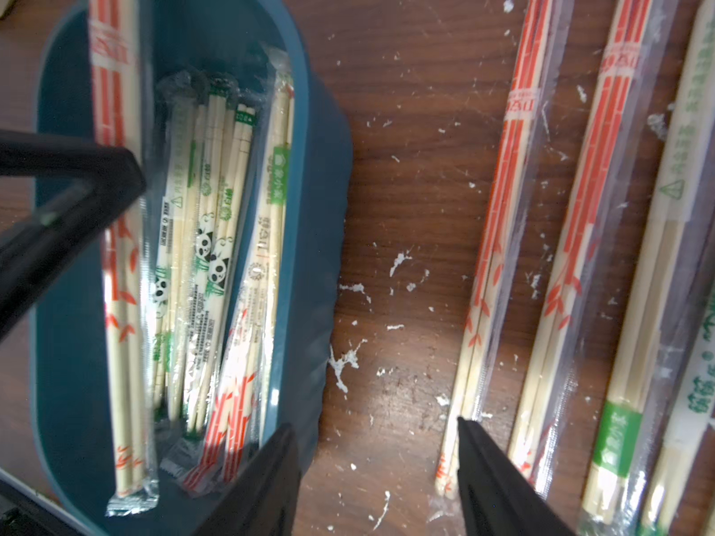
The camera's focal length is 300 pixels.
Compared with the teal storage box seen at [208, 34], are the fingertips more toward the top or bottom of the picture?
Bottom
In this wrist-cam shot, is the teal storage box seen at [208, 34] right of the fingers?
Nope
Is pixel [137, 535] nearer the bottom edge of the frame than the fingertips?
Yep
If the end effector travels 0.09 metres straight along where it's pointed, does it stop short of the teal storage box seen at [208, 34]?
Yep
